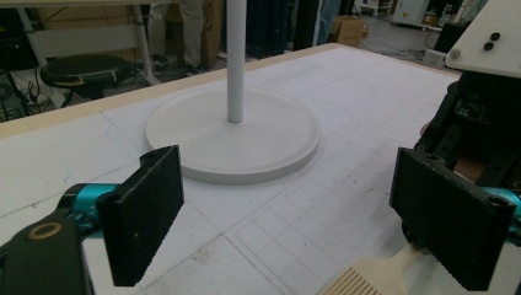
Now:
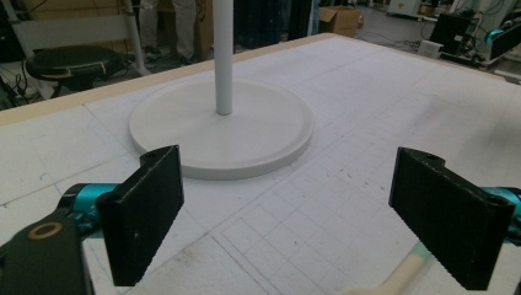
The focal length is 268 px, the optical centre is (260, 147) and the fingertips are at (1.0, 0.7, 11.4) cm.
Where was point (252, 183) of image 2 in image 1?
[263, 188]
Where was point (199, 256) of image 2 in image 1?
[214, 255]
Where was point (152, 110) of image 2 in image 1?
[167, 117]
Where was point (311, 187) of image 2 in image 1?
[319, 192]
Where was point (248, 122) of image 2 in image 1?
[258, 130]
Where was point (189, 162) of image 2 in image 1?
[203, 168]
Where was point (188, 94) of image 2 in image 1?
[200, 102]
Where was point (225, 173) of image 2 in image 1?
[237, 178]
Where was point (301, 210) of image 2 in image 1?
[310, 214]
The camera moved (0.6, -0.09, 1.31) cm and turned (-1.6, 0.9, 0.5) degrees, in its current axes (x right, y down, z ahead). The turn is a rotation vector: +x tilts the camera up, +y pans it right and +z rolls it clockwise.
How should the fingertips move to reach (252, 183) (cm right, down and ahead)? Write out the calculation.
Match in image 1: (263, 188)
Lens distortion: small
With the camera's turn undone = (263, 188) rotated by (1.6, -0.9, -0.5) degrees = (259, 180)
Shift in x = 259 - 252 = 7 px, too small to triangulate
Estimated depth ≈ 23.6 cm
Right of the camera = (x - centre x) * depth / focal length = (252 - 260) * 23.6 / 268 = -0.7 cm
Down from the camera = (y - centre y) * depth / focal length = (183 - 147) * 23.6 / 268 = 3.2 cm
From the fingertips = (right, down, depth) - fingertips = (-0.7, 3.2, 23.6) - (1.0, 0.7, 11.4) = (-1.7, 2.5, 12.2) cm
If I closed now, would that point be between the fingertips? no
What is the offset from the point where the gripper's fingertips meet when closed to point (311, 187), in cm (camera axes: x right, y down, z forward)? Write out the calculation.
Match in image 1: (319, 192)
Lens distortion: small
With the camera's turn undone = (319, 192) rotated by (1.6, -0.9, -0.5) degrees = (315, 184)
Shift in x = 315 - 311 = 4 px, too small to triangulate
Estimated depth ≈ 23.7 cm
Right of the camera = (x - centre x) * depth / focal length = (311 - 260) * 23.7 / 268 = 4.5 cm
Down from the camera = (y - centre y) * depth / focal length = (187 - 147) * 23.7 / 268 = 3.5 cm
From the fingertips = (right, down, depth) - fingertips = (4.5, 3.5, 23.7) - (1.0, 0.7, 11.4) = (3.5, 2.8, 12.3) cm
If I closed now, would that point be between the fingertips? no
